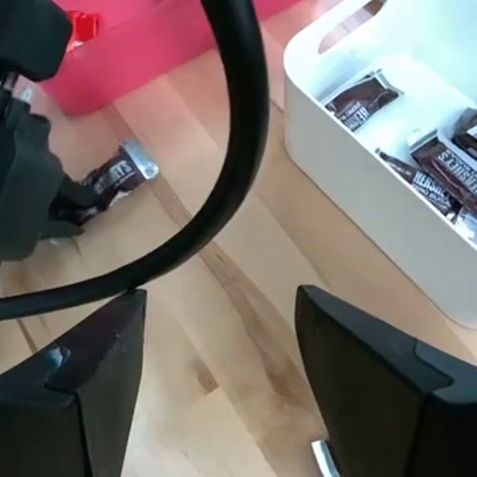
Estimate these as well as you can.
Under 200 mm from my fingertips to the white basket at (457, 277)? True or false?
true
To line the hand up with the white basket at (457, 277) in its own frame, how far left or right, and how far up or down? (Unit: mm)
right: 121 mm, then down: 38 mm
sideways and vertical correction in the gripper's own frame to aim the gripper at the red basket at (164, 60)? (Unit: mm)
left: 29 mm, then up: 65 mm
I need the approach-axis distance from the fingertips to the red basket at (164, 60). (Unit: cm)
roughly 24.1 cm
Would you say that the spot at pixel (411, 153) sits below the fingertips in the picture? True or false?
false
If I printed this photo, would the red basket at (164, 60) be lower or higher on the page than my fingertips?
higher
